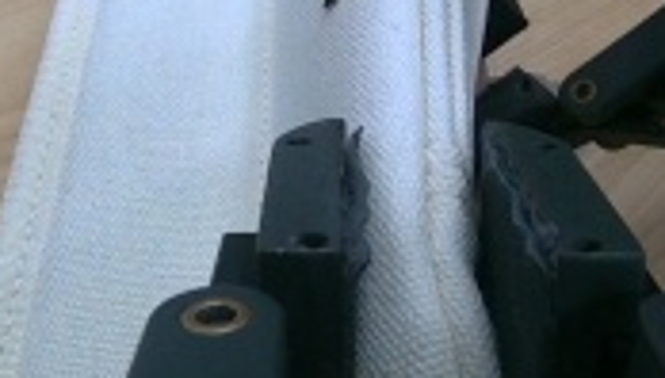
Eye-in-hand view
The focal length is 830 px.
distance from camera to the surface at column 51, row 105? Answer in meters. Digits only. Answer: 0.204
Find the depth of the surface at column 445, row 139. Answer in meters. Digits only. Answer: 0.118
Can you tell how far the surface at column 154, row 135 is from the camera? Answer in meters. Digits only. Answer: 0.200
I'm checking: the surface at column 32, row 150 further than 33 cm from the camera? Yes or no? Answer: no
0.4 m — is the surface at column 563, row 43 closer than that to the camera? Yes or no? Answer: yes
